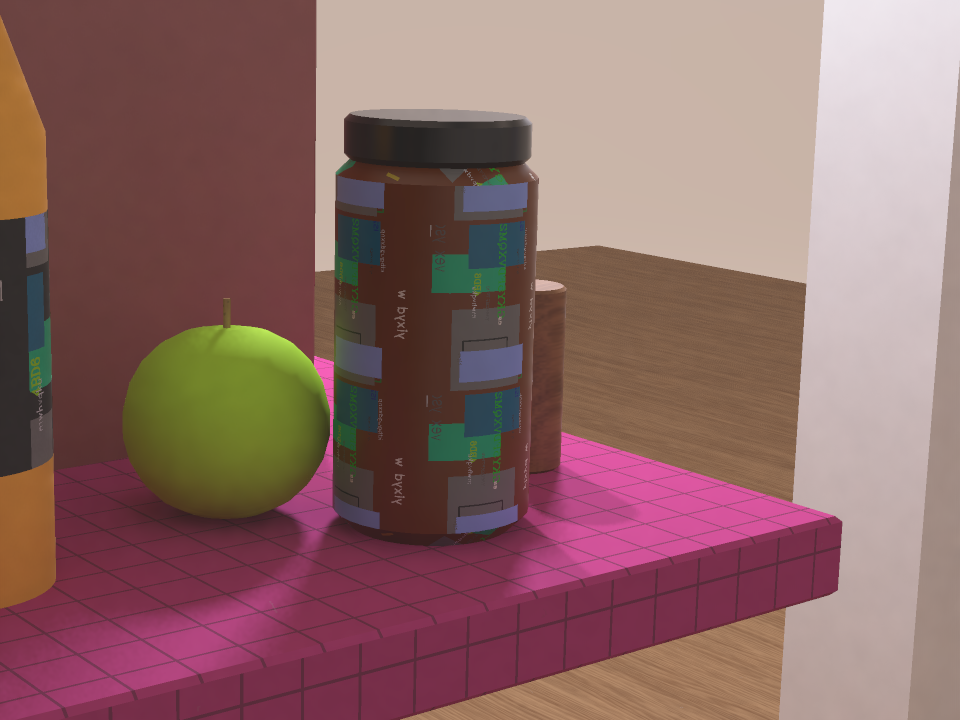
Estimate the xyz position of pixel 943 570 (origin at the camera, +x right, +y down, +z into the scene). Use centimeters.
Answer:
(52.8, 24.0, 203.1)

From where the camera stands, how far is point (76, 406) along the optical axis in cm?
67.8

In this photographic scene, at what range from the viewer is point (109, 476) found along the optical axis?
26.37 inches

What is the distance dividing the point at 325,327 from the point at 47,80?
4.60 metres

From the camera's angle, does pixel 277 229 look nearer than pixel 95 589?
No

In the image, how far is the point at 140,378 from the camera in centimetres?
60.4

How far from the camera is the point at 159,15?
674mm

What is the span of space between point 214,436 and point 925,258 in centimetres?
148.5

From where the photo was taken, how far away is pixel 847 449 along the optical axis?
2.06 meters

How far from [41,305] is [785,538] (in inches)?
10.55

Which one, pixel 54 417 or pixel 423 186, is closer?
pixel 423 186

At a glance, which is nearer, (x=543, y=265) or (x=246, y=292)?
(x=246, y=292)

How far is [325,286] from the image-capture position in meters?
5.96

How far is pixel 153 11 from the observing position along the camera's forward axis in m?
0.67

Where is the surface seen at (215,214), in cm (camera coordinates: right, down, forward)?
(-10.5, -5.8, 70.5)

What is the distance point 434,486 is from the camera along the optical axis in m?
0.59

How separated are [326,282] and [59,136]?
17.718 feet
